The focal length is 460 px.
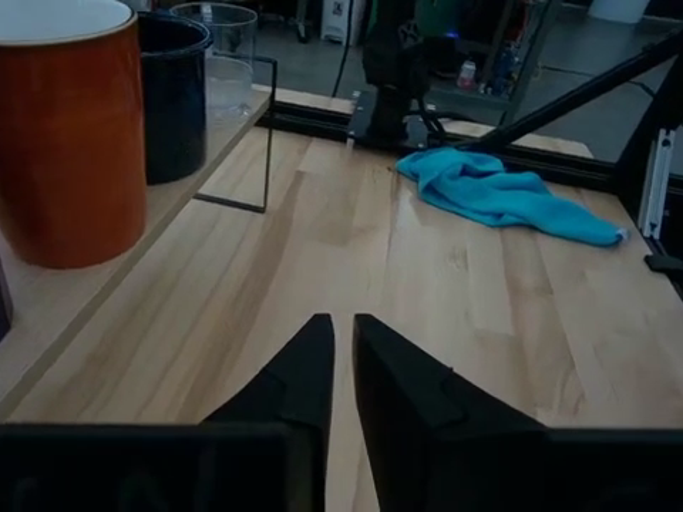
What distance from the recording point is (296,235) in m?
0.543

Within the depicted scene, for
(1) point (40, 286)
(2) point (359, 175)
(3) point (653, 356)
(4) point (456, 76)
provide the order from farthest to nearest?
(4) point (456, 76) → (2) point (359, 175) → (3) point (653, 356) → (1) point (40, 286)

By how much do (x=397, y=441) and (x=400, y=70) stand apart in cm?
67.1

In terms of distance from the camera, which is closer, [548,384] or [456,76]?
[548,384]

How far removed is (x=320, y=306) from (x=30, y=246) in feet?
0.909

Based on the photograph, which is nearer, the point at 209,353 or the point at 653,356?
the point at 209,353

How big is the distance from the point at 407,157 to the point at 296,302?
0.355 meters

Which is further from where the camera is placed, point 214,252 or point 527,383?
point 214,252

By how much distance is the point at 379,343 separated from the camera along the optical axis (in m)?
0.087

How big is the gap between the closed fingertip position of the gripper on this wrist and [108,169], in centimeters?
17.0

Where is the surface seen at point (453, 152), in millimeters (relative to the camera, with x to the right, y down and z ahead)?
(161, -150, 686)

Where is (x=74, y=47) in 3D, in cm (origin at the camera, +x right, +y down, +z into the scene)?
(-10.5, -8.2, 17.2)

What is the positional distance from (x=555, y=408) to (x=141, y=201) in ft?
1.217

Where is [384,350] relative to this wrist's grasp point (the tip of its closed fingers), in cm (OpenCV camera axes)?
(0.6, -0.3, -2.6)

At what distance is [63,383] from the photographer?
343 millimetres

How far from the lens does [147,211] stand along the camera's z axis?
276mm

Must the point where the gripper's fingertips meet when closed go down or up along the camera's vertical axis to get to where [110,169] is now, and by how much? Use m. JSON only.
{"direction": "up", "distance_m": 0.062}

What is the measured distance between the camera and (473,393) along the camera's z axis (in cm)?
6.9

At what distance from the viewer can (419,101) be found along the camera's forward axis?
72.3cm

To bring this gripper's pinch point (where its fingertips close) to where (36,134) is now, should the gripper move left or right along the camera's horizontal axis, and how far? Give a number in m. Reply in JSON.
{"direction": "left", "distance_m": 0.129}

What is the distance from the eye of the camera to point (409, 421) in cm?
6.9

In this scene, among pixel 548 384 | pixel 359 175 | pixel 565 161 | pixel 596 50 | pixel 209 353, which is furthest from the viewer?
pixel 596 50

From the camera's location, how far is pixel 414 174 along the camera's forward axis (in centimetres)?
68.4

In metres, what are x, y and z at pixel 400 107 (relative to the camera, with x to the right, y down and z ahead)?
(0.089, -0.229, 0.720)

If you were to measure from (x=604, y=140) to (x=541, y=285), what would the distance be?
2.982m

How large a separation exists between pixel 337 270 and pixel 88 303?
30.5cm

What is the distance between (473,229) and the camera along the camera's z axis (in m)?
0.609
